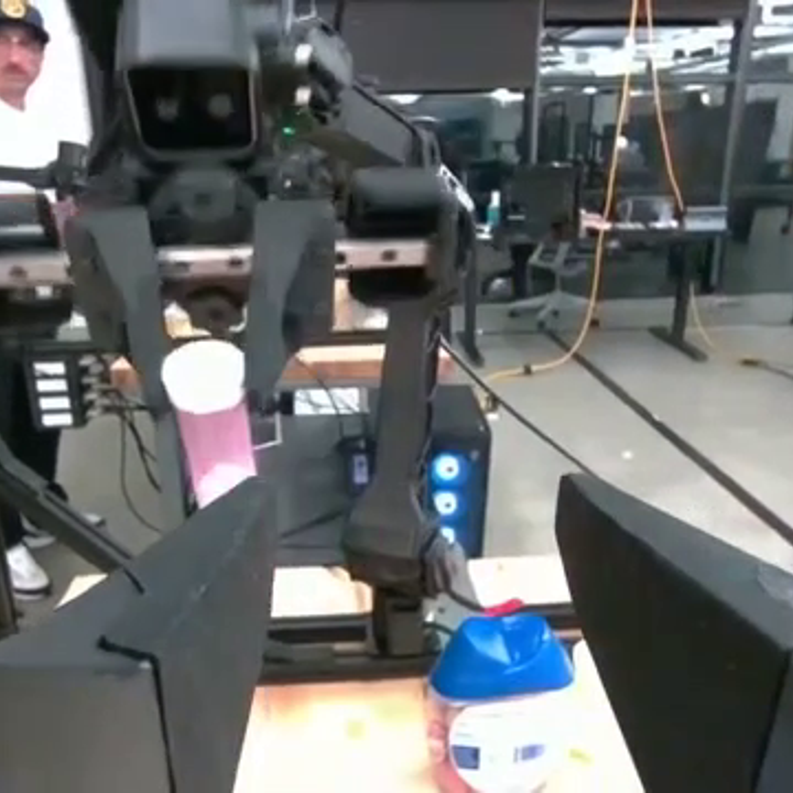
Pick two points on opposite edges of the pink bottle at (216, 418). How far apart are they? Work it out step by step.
Real size ≈ 2.3 cm
Opposite edges: (180, 429), (248, 409)
Apparent size = √((248 − 180)² + (429 − 409)²) = 71 px
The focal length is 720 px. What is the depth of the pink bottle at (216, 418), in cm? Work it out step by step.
Depth = focal length × real size ÷ apparent size = 720 × 2.3 ÷ 71 = 23.3 cm
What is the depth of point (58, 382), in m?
1.696
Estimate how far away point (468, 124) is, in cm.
439.7
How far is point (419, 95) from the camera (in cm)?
437.2
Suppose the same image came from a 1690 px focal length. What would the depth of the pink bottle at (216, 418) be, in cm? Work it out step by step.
Depth = focal length × real size ÷ apparent size = 1690 × 2.3 ÷ 71 = 54.7 cm
